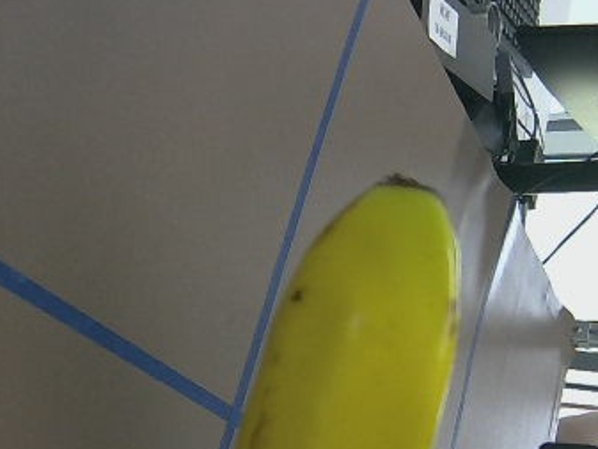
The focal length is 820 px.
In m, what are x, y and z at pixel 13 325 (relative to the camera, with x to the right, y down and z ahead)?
(-0.132, 0.047, 0.370)

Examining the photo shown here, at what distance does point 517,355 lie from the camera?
103.6 centimetres

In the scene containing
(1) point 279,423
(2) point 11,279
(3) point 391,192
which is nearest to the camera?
(1) point 279,423

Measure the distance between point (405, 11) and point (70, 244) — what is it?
42.8 cm

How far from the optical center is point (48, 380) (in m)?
0.39

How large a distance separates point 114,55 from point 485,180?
0.57 m

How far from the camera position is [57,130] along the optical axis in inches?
15.45

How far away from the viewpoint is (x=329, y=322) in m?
0.17

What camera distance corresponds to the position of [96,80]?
414 millimetres

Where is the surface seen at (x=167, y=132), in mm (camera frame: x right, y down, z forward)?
(-74, -52, 463)

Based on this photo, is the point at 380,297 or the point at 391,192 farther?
the point at 391,192

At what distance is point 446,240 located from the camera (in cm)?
19.7

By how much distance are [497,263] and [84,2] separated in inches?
25.98

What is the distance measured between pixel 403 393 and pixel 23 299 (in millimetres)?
251

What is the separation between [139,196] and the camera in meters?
0.44

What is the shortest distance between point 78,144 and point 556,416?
38.85 inches

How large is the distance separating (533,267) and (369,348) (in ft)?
3.11

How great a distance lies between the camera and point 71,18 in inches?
15.73

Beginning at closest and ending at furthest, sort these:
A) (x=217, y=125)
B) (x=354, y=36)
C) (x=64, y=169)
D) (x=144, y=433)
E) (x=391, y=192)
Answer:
(x=391, y=192), (x=64, y=169), (x=144, y=433), (x=217, y=125), (x=354, y=36)

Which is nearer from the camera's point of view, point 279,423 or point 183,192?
point 279,423

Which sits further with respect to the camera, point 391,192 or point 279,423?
point 391,192

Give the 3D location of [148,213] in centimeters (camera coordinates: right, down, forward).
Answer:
(-8.3, -0.6, 44.9)

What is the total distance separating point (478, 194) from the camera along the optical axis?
2.930ft
